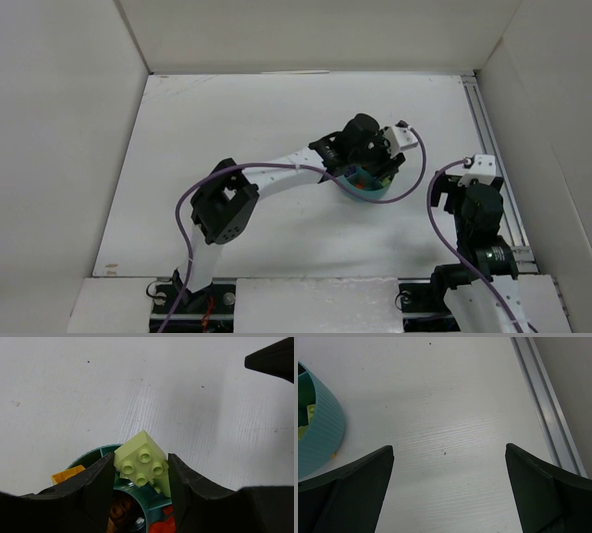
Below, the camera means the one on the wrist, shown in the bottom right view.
> If you want to line up with the bowl at pixel (325, 427), is it a left or a right move?
left
> What is the projected distance from the fingertips to the bowl at pixel (325, 427) along the approach direction? Give it in millimetres. Just the number.
57
